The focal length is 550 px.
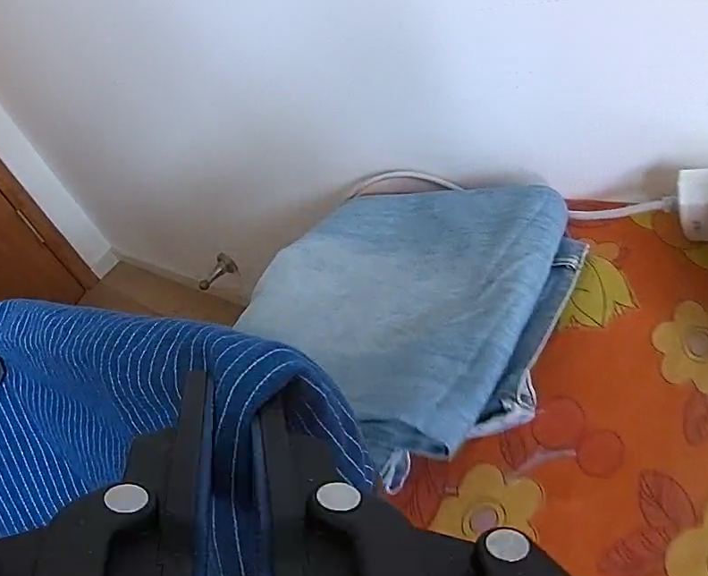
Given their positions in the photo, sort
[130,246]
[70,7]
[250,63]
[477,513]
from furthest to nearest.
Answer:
1. [130,246]
2. [70,7]
3. [250,63]
4. [477,513]

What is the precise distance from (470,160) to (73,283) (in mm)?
1471

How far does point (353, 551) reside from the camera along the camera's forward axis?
0.237 ft

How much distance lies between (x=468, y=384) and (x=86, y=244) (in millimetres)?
1593

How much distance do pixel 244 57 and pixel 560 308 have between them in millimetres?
421

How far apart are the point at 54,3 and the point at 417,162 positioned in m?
0.62

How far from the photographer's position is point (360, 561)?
0.07 meters

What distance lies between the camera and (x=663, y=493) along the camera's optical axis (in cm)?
25.1

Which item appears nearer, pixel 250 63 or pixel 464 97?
pixel 464 97

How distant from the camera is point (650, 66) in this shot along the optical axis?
31.3 cm

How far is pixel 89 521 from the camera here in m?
0.07

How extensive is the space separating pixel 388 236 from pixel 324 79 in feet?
0.57

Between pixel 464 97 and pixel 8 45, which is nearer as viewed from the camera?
pixel 464 97

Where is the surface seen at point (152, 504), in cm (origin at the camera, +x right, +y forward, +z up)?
(-2.8, 7.4, -3.3)

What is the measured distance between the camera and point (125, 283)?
1.55 m

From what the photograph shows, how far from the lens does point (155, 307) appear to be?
136.7cm

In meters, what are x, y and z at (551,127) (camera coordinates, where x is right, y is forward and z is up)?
(0.160, 0.403, 0.120)

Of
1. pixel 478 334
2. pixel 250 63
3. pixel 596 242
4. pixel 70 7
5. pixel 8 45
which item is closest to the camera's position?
pixel 478 334

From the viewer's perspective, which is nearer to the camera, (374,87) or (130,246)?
(374,87)

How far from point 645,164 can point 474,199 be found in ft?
0.48

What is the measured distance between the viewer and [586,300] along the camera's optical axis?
369 millimetres

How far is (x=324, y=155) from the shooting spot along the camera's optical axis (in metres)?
0.61

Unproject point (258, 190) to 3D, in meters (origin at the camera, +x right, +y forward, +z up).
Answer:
(-0.134, 0.771, 0.139)
